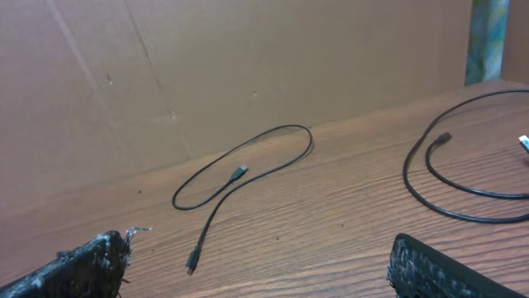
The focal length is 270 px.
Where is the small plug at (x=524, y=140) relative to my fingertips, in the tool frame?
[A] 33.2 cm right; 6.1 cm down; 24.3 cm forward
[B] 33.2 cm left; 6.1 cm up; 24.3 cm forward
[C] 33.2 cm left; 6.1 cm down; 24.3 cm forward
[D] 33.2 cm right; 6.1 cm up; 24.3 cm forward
[A]
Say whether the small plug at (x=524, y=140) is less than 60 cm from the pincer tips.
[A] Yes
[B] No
[A]
